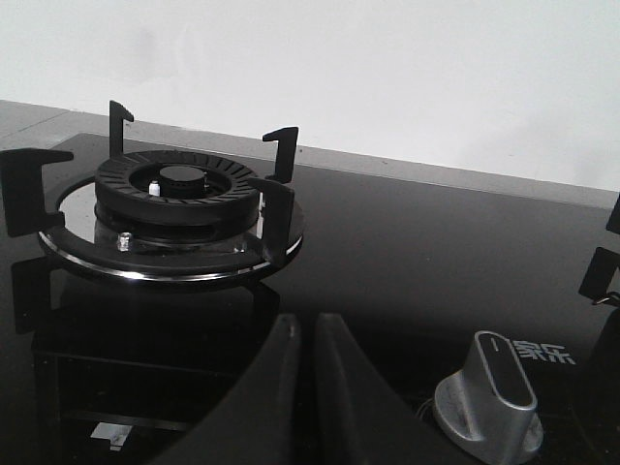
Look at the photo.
(1) The spot at pixel (490, 182) and the spot at pixel (480, 356): which is further from the camera?
Solution: The spot at pixel (490, 182) sits farther back.
(2) Quick one: depth of the spot at pixel (181, 224)?
Solution: The depth is 28.6 cm.
(3) Distance of the spot at pixel (462, 123) from the lens?
Solution: Estimated at 58.1 cm.
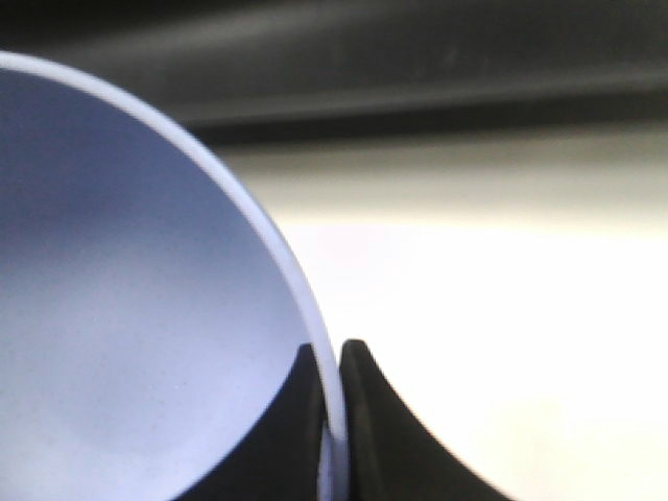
(4) The spot at pixel (58, 461) and the spot at pixel (92, 119): which is further from the camera?
Solution: The spot at pixel (58, 461) sits farther back.
(5) Quick one: depth of the spot at pixel (101, 109)?
Solution: The depth is 12.0 cm.
(6) Distance of the spot at pixel (166, 340) from the lens?
Solution: Estimated at 14.6 cm.
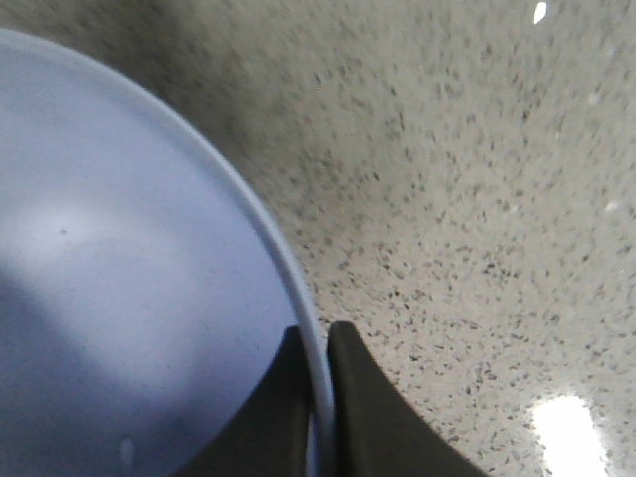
(7) The spot at pixel (432, 43) and the spot at pixel (34, 462): which is further from the camera?
Solution: The spot at pixel (432, 43) sits farther back.
(8) Quick one: depth of the spot at pixel (10, 29)?
Solution: The depth is 21.1 cm.
(9) Distance of the spot at pixel (301, 371) from the lens?
Solution: Estimated at 9.3 cm.
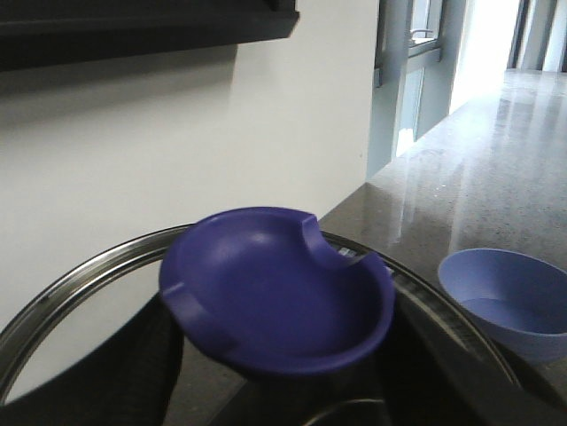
(10) The spot at pixel (379, 319) and the spot at pixel (327, 69): which is further from the camera?
Solution: The spot at pixel (327, 69) sits farther back.
(11) Quick one: depth of the spot at pixel (478, 383)?
Solution: The depth is 7.3 cm.
(12) Distance of the spot at pixel (553, 374) from the lens?
Solution: Estimated at 42.7 cm.
